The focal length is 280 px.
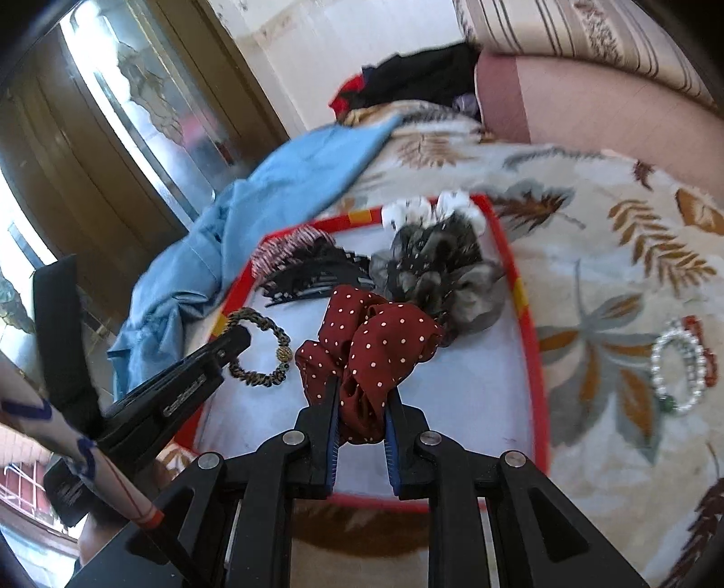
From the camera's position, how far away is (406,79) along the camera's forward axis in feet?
1.66

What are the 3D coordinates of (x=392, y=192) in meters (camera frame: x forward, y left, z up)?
(0.353, -0.048, 0.163)

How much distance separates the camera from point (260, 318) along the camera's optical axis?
203 mm

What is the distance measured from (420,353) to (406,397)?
68mm

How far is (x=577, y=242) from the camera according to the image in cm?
19.4

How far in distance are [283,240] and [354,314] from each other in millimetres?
200

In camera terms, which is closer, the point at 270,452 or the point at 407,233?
the point at 270,452

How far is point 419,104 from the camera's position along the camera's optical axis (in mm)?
466

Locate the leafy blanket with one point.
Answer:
(602, 253)

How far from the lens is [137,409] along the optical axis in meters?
0.08

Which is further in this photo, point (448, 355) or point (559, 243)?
point (559, 243)

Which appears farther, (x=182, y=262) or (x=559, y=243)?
(x=182, y=262)

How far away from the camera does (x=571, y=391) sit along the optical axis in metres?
0.13

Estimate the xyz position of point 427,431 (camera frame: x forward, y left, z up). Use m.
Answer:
(0.080, -0.022, -0.038)

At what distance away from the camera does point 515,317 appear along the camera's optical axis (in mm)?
173

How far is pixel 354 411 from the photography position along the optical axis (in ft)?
0.33

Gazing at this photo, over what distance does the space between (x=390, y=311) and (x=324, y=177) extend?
42.6 centimetres

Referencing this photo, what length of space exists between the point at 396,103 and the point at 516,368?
0.60m
